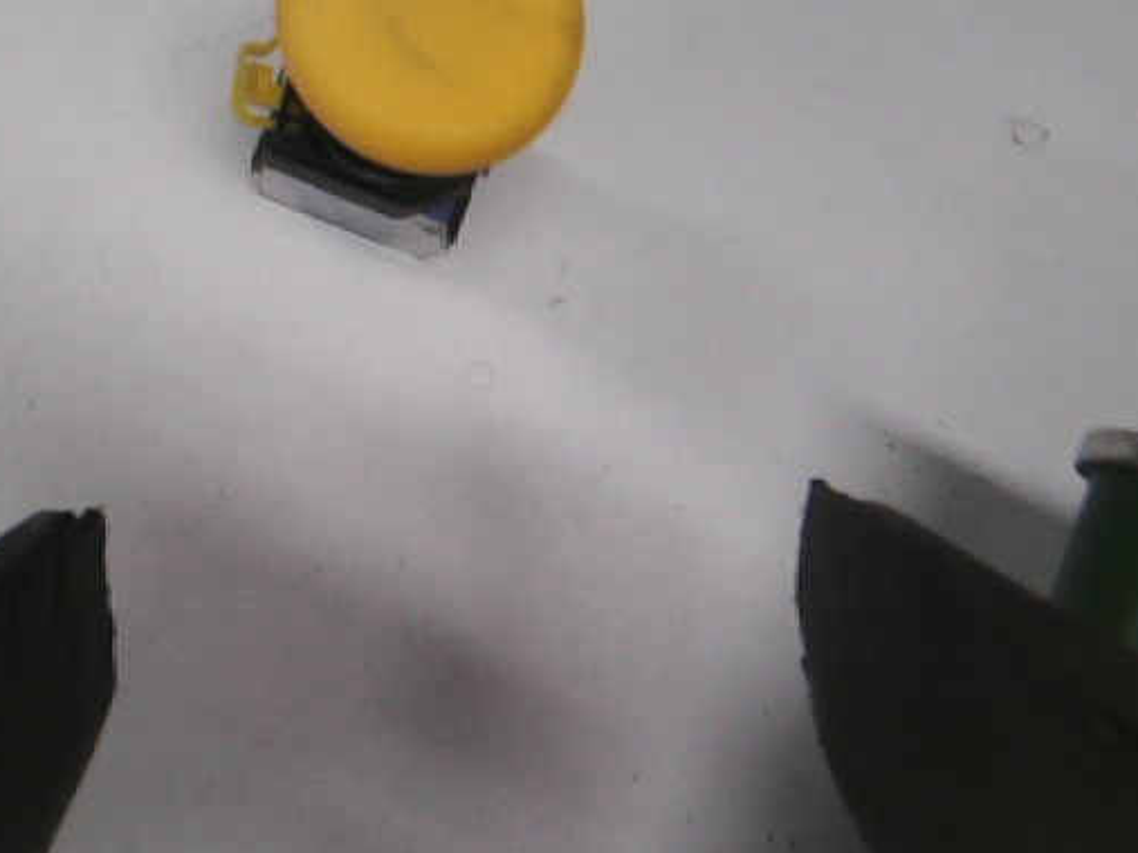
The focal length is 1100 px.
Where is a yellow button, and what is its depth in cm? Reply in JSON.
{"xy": [432, 3], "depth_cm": 13.4}
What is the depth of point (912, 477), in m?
0.218
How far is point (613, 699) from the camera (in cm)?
20.2
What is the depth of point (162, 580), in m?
0.191
